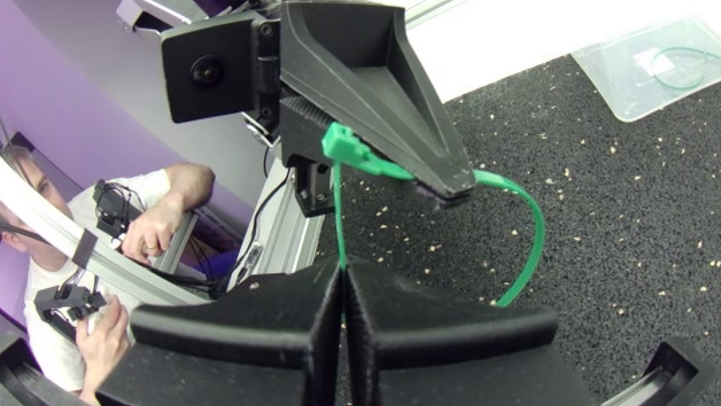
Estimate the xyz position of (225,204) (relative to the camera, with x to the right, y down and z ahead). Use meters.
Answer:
(-0.723, 0.015, 1.530)

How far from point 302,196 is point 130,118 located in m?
1.44

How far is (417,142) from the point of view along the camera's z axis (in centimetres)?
7.3

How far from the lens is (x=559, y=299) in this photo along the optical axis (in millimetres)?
174

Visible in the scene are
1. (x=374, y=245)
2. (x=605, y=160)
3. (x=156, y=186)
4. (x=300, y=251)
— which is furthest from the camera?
(x=156, y=186)

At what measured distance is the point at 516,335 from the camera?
39 millimetres

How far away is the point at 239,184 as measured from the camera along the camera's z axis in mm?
1492

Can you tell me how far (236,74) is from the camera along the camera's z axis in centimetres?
12.4

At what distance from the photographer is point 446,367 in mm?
38

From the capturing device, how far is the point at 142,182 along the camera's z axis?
2.021 ft

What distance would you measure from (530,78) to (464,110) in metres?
0.09

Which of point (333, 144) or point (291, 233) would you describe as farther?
point (291, 233)

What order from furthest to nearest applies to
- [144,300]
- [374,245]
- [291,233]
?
[291,233]
[374,245]
[144,300]

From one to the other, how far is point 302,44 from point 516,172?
0.765 ft

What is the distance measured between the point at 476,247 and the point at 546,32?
336mm

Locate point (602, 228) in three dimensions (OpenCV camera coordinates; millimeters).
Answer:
(180, 23, 174)

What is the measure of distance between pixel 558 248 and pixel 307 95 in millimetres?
206

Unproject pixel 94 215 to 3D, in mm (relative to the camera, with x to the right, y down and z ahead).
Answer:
(-601, 41, 496)

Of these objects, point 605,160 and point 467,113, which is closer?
point 605,160

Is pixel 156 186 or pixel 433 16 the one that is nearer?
pixel 433 16

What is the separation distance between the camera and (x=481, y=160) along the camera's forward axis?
0.940 ft

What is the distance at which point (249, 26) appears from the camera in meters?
0.11

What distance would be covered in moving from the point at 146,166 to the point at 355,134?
1.55 m
